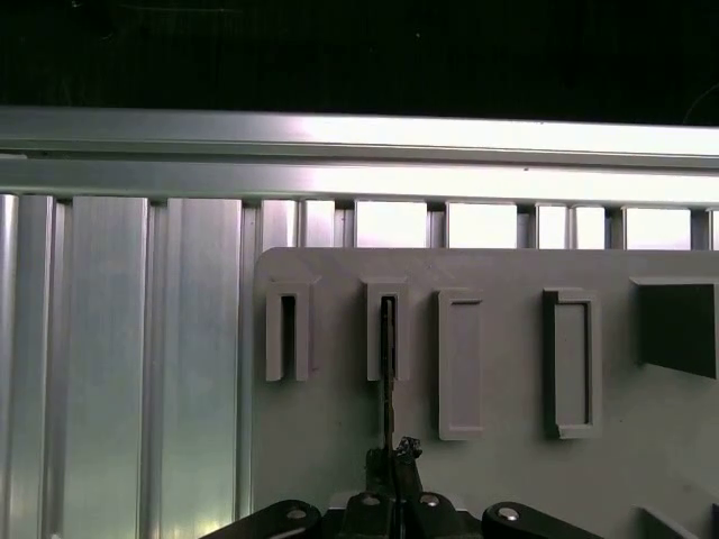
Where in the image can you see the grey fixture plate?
(494, 473)

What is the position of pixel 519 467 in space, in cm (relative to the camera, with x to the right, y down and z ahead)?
(6.8, 8.0, 18.5)

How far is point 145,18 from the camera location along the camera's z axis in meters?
0.929

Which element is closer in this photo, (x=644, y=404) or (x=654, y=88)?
(x=644, y=404)

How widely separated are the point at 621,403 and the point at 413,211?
12.0 centimetres

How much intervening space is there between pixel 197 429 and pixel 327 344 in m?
0.066

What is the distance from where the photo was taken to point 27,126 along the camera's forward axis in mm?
183

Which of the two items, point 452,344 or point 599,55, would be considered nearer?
point 452,344

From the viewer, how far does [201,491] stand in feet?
0.607

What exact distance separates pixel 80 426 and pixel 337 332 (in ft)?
0.375

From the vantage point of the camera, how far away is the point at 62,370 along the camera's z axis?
0.184 meters

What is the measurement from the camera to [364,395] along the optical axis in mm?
183

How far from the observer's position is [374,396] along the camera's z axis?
0.183 metres

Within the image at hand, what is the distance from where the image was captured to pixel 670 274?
0.625 feet

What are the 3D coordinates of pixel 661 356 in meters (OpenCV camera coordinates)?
(0.121, 0.032, 0.176)

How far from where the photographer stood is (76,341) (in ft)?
0.602

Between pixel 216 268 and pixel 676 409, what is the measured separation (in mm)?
205
